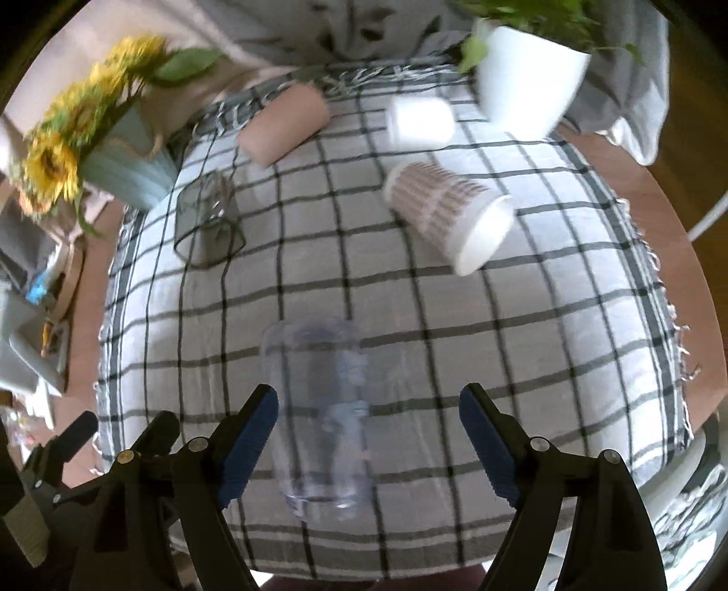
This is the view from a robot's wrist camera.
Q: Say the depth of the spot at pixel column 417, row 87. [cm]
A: I'd estimate 32.0 cm.
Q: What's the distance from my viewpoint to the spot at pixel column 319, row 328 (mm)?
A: I'd estimate 219 mm.
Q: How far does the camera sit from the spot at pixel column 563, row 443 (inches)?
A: Its depth is about 6.5 in.
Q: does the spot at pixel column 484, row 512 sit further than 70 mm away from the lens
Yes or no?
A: yes
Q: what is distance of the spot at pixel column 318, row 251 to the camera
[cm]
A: The spot at pixel column 318, row 251 sits about 24.7 cm away.
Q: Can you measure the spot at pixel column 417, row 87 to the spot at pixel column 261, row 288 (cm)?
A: Estimated: 37.3 cm.
